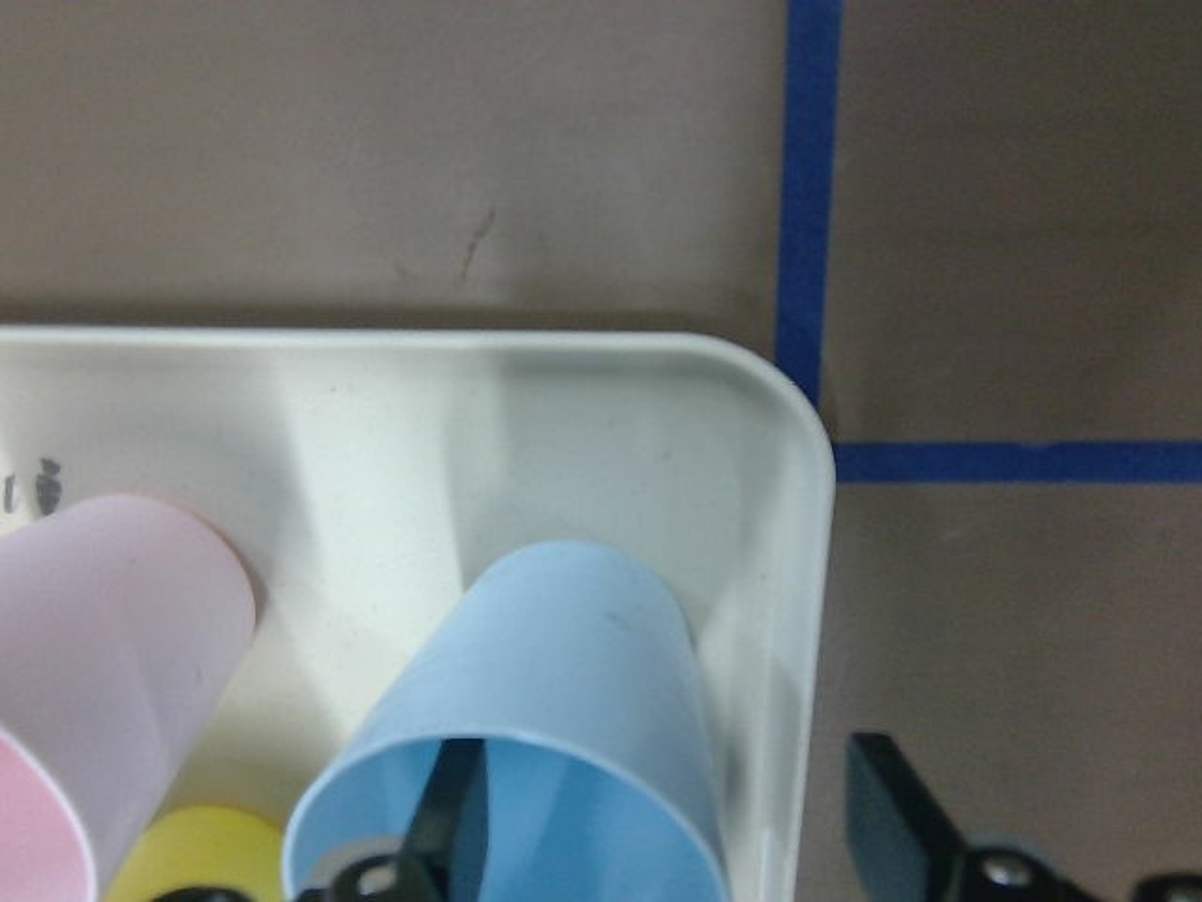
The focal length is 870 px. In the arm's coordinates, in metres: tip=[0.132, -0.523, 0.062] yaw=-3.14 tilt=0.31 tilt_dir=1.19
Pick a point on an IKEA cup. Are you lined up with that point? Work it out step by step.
IKEA cup: pixel (126, 606)
Spot straight below the gripper: (678, 684)
Error right in the picture ≈ -0.116 m
Error up in the picture ≈ 0.015 m
Picture right, in the arm's axes = (cos(yaw), sin(yaw)) = (cos(-3.14), sin(-3.14)) = (-1.000, -0.002)
Picture up, in the arm's axes = (-sin(yaw), cos(yaw)) = (0.002, -1.000)
Move = error right × picture right + error up × picture up = -0.116 × (-1.000, -0.002) + 0.015 × (0.002, -1.000) = (0.116, -0.015) m
Goal = tip + move = (0.132, -0.523) + (0.116, -0.015) = (0.248, -0.538) m
Length of the move = √(0.116² + (-0.015)²) = 0.117 m
Lined up (within 0.02 m)? 0.117 ≥ 0.02, so no
